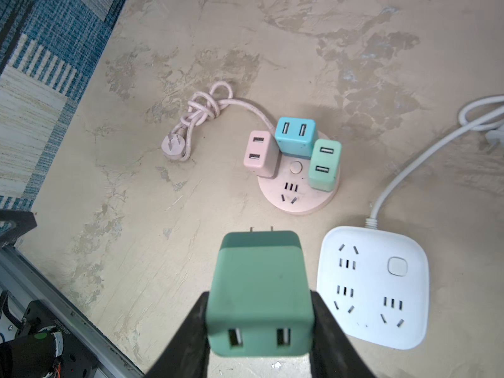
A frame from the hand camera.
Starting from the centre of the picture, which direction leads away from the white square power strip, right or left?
Left.

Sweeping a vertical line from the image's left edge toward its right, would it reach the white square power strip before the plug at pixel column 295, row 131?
No.

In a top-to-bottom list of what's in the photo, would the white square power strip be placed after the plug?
Yes.

